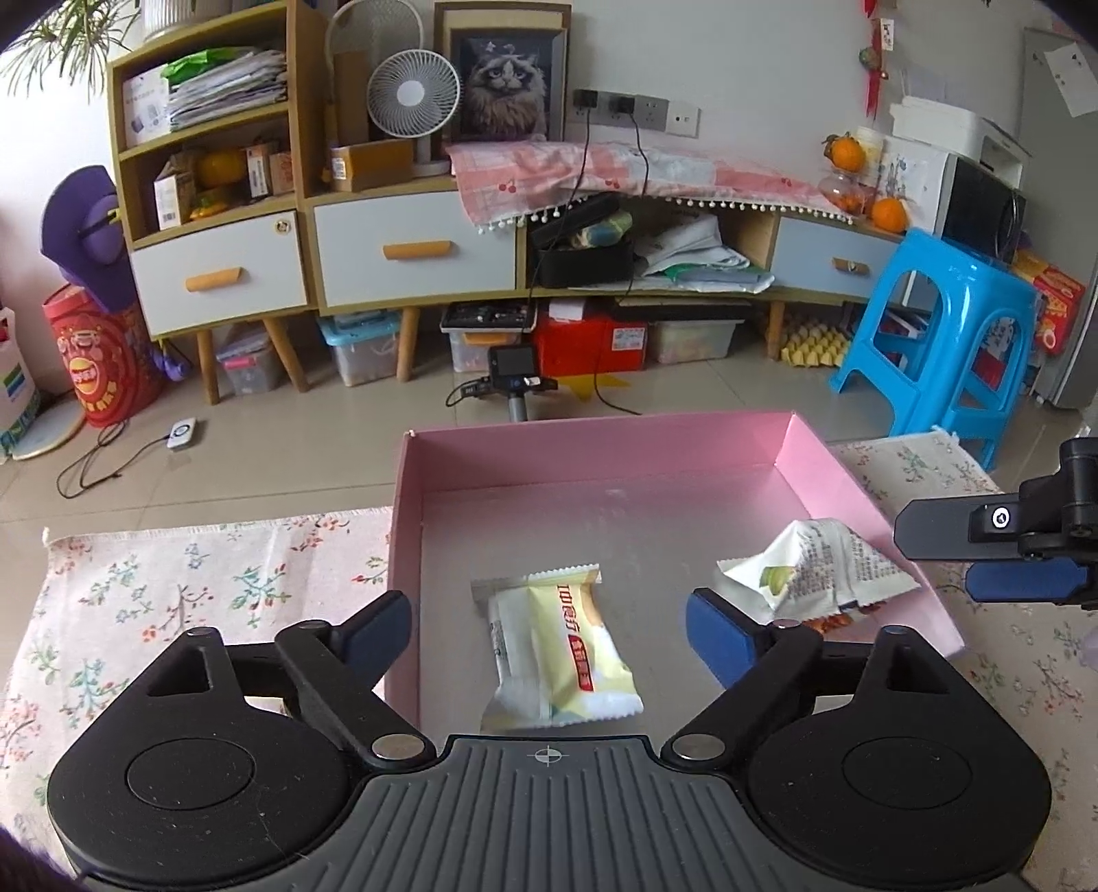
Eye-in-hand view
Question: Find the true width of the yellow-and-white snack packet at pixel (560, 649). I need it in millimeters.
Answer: About 50 millimeters.

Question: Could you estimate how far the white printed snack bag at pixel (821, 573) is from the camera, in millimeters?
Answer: I'd estimate 206 millimeters.

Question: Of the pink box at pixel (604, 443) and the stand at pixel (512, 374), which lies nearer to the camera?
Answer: The pink box is nearer.

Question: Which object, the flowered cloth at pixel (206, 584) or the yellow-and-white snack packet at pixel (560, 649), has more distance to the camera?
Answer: The flowered cloth, by depth.

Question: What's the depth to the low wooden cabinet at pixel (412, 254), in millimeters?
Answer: Estimated at 816 millimeters.

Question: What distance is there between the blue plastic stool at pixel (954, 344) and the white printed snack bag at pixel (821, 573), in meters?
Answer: It comes to 0.880 meters.

